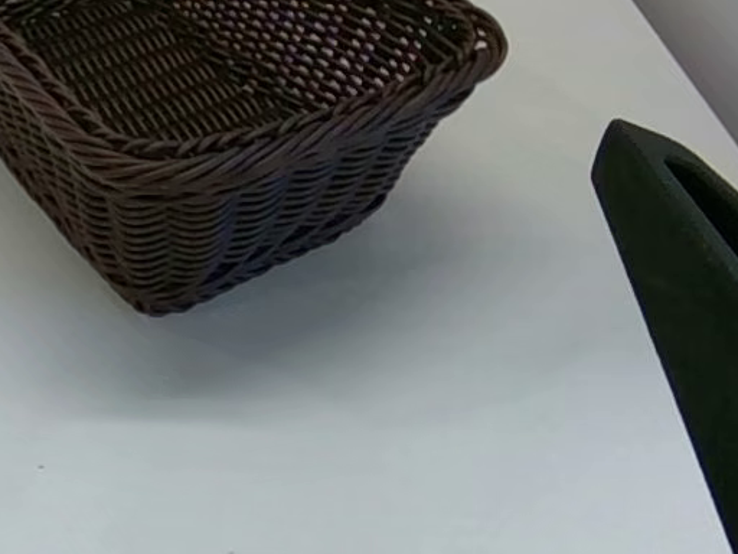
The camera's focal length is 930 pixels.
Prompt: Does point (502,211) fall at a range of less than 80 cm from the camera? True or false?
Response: True

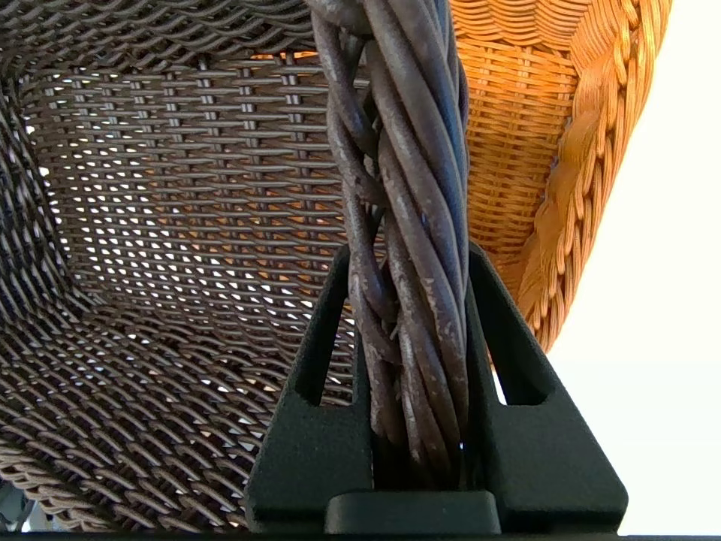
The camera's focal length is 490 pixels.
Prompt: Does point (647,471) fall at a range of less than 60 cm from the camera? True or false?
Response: True

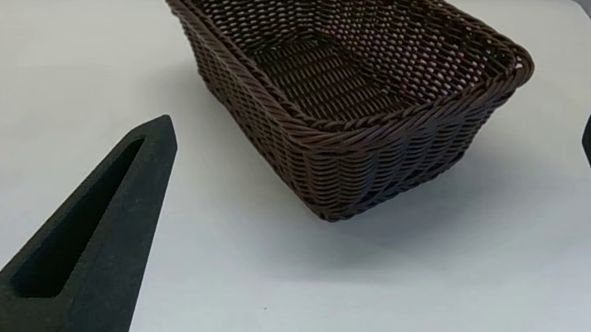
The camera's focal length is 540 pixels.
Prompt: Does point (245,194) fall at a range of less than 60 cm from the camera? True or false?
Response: True

